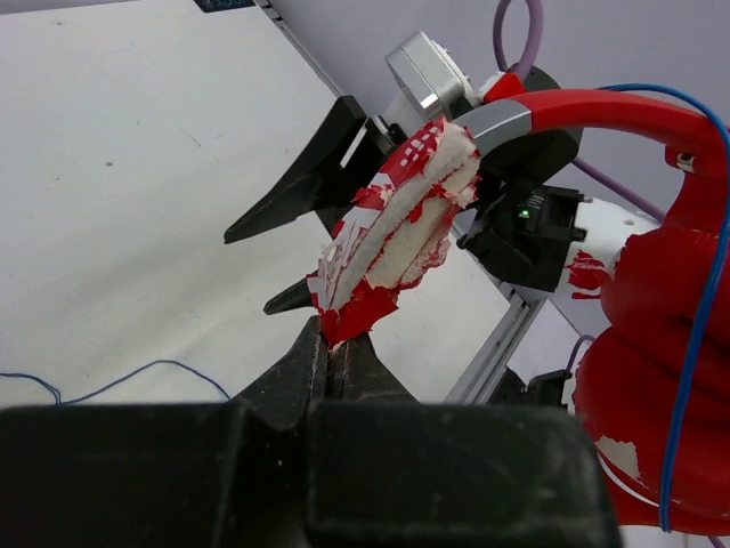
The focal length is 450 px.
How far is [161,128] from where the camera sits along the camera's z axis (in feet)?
1.819

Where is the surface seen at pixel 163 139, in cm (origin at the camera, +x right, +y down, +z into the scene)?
(-23.8, -17.1, 54.9)

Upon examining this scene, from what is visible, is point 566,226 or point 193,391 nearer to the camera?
point 566,226

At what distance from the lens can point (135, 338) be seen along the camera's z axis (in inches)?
17.44

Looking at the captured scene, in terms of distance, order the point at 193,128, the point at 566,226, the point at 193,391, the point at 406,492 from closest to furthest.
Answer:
the point at 406,492, the point at 566,226, the point at 193,391, the point at 193,128

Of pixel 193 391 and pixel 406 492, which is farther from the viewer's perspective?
pixel 193 391

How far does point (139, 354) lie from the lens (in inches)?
17.30

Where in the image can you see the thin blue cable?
(706, 303)

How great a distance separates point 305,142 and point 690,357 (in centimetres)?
60.3

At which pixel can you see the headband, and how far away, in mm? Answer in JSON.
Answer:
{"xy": [399, 217], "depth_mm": 111}

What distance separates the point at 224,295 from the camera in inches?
20.00

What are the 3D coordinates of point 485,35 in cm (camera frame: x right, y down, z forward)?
(18.4, -34.6, 63.3)

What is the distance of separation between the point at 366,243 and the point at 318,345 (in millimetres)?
29

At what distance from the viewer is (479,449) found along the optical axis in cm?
3.2

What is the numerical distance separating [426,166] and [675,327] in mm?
107

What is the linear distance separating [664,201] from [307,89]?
553mm

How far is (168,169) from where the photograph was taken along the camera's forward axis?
0.537m

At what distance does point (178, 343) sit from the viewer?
1.515 ft

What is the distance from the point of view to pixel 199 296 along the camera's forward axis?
1.616 ft
